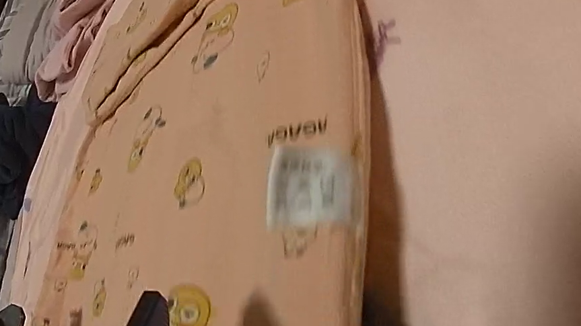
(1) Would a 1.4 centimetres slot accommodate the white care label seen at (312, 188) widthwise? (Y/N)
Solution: N
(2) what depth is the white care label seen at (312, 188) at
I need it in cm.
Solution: ~12.7 centimetres
